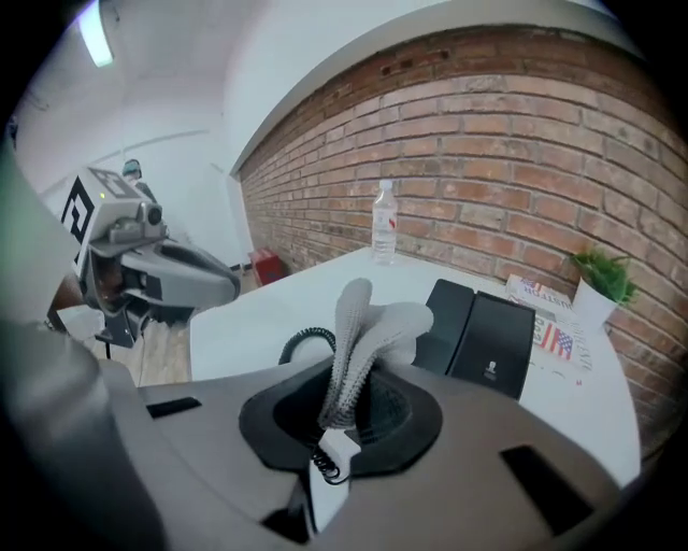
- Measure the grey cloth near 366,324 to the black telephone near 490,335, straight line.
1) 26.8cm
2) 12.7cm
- 2
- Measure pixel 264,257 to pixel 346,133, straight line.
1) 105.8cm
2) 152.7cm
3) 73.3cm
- 1
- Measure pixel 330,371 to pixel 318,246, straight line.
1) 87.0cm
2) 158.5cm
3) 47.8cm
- 1
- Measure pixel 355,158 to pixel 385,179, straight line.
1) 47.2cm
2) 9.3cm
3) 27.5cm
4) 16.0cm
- 4
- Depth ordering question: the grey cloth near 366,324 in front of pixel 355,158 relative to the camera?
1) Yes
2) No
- 1
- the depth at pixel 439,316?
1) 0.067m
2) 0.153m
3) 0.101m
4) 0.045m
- 2
